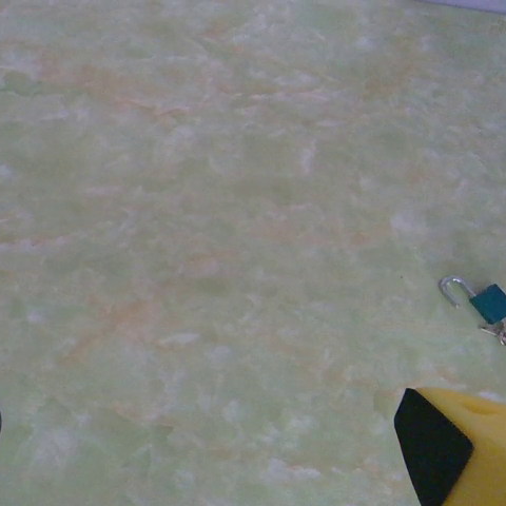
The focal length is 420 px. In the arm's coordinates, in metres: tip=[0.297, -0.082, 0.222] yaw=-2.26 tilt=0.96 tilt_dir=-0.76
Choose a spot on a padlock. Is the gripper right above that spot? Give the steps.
Padlock: pixel (492, 304)
Spot straight below the gripper: (168, 428)
Error right in the picture: about 0.253 m
Error up in the picture: about 0.093 m
Picture right, in the arm's axes = (cos(yaw), sin(yaw)) = (cos(-2.26), sin(-2.26)) = (-0.636, -0.772)
Picture up, in the arm's axes = (-sin(yaw), cos(yaw)) = (0.772, -0.636)
Move = error right * picture right + error up * picture up = 0.253 * (-0.636, -0.772) + 0.093 * (0.772, -0.636) = (-0.089, -0.254) m
Goal = tip + move = (0.297, -0.082) + (-0.089, -0.254) = (0.208, -0.336) m
Length of the move = sqrt((-0.089)^2 + (-0.254)^2) = 0.269 m
Lined up (within 0.02 m)? 0.269 >= 0.02, so no
